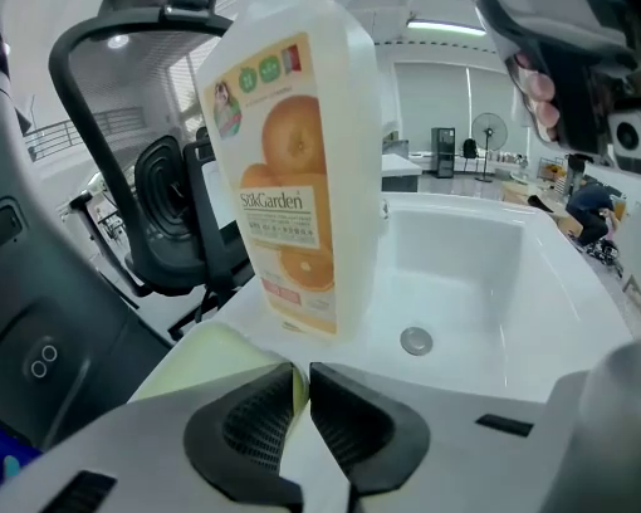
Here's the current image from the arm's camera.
<question>camera to the orange-fruit label at pixel <298, 180> distance pls
Answer in millimetres.</question>
<answer>Approx. 103 millimeters.</answer>
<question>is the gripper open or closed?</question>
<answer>mostly closed</answer>
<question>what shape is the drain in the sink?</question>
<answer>the drain is round.</answer>
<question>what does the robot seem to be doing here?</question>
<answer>it seems to be gripping something pale green at the edge of a white sink, maybe a cloth or sponge for cleaning.</answer>
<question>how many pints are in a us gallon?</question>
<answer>there are 8 pints in a us gallon.</answer>
<question>Depth of the point at <287, 194> from the viewer (millimetres)?</question>
<answer>Approx. 108 millimeters.</answer>
<question>The point at <345, 120> and the point at <158, 220>: which of them is farther from the lens?</question>
<answer>The point at <158, 220>.</answer>
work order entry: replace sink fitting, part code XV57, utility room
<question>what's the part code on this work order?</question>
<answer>the part code is XV57.</answer>
